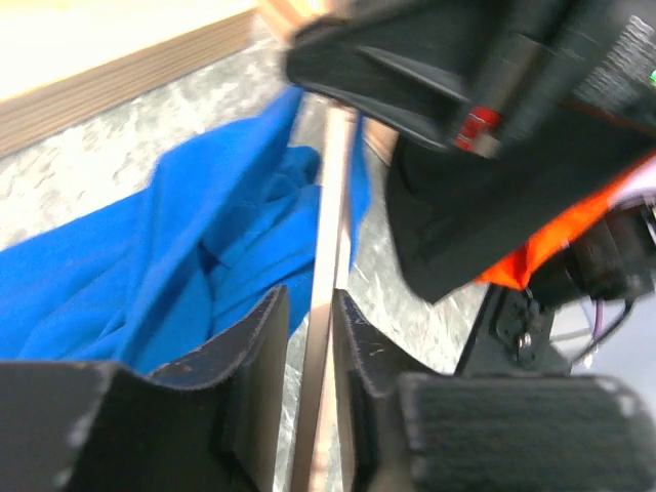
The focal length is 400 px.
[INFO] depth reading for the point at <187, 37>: 34 cm
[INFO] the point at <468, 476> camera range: 3 cm
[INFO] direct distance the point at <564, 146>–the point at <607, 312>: 32 cm
